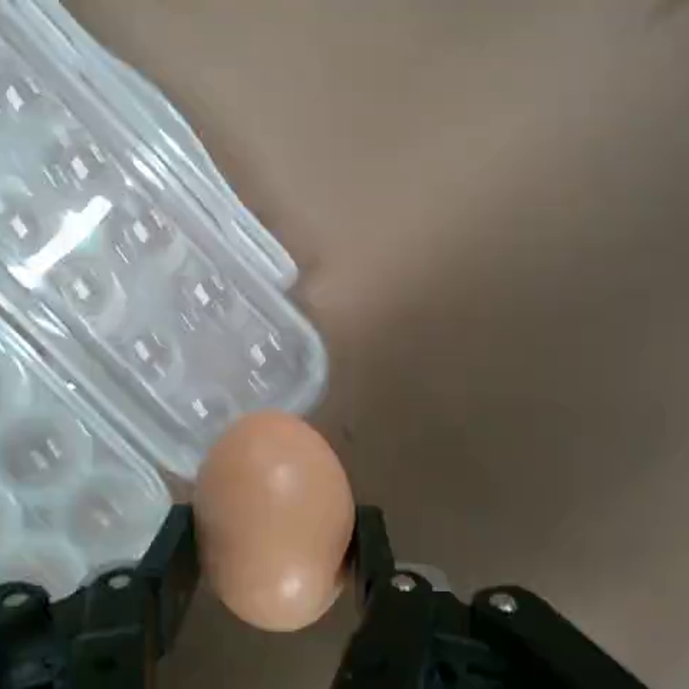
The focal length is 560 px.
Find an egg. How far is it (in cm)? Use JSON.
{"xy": [272, 491], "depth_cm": 13.6}
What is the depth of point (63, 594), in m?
0.285
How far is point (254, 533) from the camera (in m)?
0.134
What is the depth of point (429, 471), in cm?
32.9
